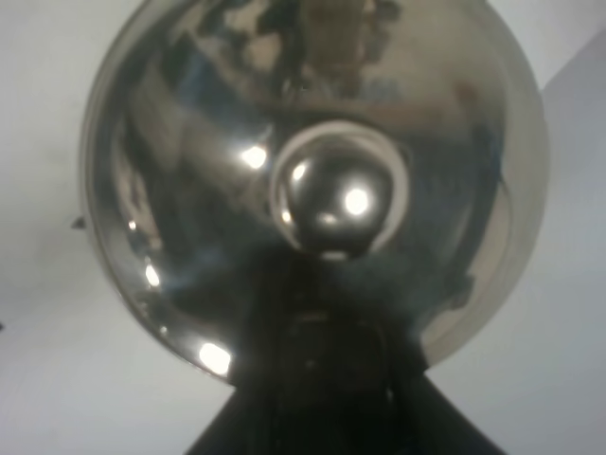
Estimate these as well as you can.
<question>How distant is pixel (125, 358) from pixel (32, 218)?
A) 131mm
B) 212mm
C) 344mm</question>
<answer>A</answer>
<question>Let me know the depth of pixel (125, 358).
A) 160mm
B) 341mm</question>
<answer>B</answer>
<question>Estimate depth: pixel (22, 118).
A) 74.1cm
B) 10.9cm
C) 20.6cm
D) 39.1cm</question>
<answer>C</answer>
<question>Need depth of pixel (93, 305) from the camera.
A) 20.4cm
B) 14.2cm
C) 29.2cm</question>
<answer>C</answer>
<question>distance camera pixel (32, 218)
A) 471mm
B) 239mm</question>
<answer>B</answer>
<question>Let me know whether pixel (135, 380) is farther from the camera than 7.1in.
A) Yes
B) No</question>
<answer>A</answer>
